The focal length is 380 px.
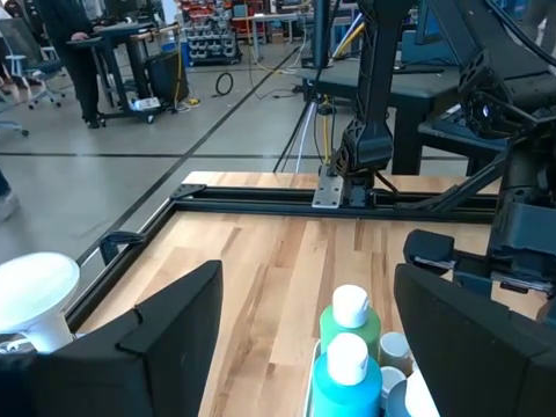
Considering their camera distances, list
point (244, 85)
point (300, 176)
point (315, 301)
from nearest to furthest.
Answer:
point (315, 301) < point (300, 176) < point (244, 85)

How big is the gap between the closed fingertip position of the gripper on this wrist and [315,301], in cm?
42.7

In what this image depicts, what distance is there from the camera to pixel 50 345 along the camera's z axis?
0.363 m

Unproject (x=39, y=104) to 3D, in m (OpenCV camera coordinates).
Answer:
(-3.240, -1.410, 5.054)

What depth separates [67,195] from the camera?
2768 mm

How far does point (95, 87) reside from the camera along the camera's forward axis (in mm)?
3867

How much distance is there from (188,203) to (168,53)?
4.155 m

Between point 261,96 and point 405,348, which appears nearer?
point 405,348

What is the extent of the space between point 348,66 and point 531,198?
3.105ft

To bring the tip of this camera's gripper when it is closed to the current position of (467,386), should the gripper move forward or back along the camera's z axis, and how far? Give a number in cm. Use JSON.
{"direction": "back", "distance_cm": 3.6}

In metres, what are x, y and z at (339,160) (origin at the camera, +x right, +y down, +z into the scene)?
(0.106, -0.082, 0.647)

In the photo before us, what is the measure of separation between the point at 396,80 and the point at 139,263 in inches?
29.97

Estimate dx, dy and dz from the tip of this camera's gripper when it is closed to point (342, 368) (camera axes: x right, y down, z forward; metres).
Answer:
(0.033, 0.085, 0.136)

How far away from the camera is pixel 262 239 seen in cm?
65.7

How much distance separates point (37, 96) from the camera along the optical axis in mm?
4787

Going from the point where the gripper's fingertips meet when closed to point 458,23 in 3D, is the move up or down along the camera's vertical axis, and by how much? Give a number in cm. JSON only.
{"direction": "up", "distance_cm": 20.3}

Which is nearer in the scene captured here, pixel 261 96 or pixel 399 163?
pixel 399 163

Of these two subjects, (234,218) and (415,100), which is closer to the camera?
(234,218)

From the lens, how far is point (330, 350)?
253 millimetres

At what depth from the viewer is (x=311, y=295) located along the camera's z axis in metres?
0.530

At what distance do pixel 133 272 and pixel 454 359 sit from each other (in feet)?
1.962

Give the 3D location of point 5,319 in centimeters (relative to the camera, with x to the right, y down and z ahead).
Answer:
(-22.8, 9.3, 30.9)

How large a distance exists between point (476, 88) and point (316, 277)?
32.9 cm

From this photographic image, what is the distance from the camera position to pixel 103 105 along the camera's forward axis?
4.348 m

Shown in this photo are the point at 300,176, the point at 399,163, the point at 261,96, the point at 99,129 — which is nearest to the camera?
the point at 300,176

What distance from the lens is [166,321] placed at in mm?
69

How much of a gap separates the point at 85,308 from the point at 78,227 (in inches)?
82.76
